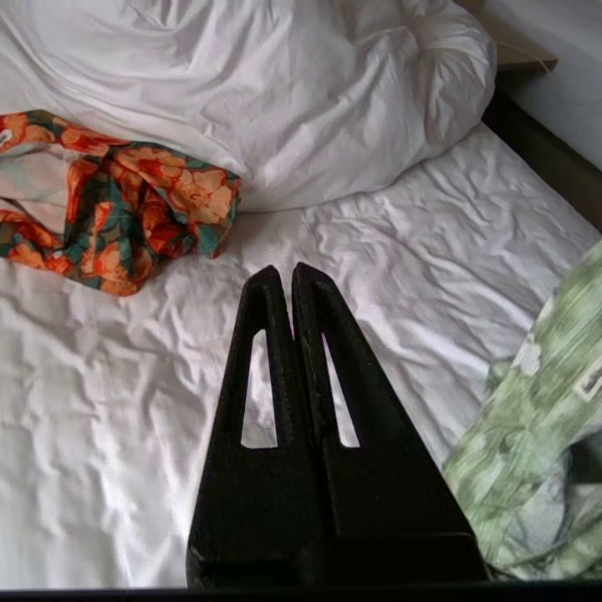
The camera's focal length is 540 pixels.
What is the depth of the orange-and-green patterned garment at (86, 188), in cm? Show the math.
Real span ≈ 20.4 cm
Endpoints: (59, 273), (104, 135)
Span in the image = √((104 - 59)² + (273 - 135)²) = 145 px
Distance from the camera = focal length · real span / span in the image = 540 · 20.4 / 145 = 76.0 cm
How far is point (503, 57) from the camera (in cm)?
149.1
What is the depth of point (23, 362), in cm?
64.2
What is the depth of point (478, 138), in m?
1.01
